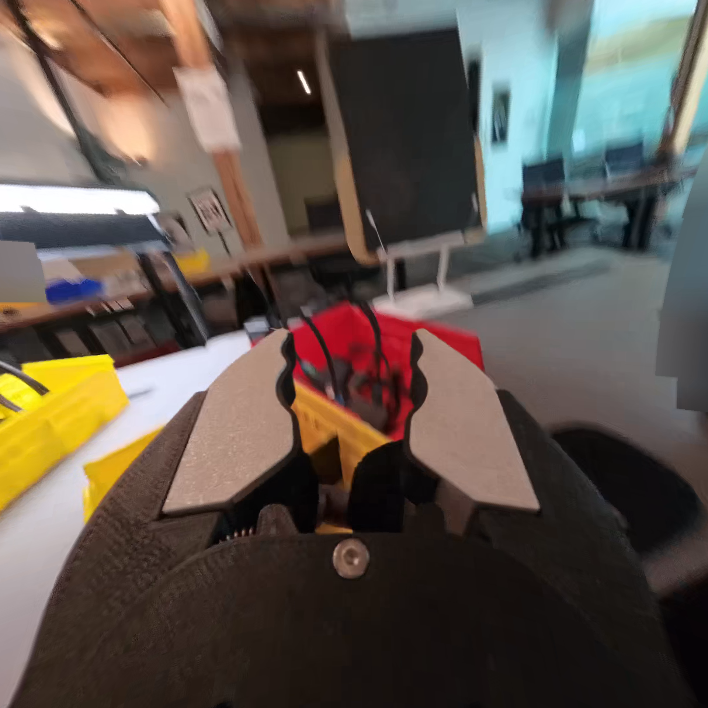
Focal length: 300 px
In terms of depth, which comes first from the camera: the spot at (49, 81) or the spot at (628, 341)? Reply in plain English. From the camera's viewpoint, the closer of the spot at (49, 81) and the spot at (628, 341) is the spot at (628, 341).
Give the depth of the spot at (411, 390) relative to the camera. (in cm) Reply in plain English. In this image, the depth of the spot at (411, 390) is roughly 10.6 centimeters.
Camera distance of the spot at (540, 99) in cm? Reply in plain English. The spot at (540, 99) appears at a camera distance of 463.7 centimeters.
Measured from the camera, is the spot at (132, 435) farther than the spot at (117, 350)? No.
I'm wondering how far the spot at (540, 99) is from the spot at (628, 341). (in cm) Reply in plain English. The direct distance between the spot at (628, 341) and the spot at (540, 99) works out to 622.7 centimeters.
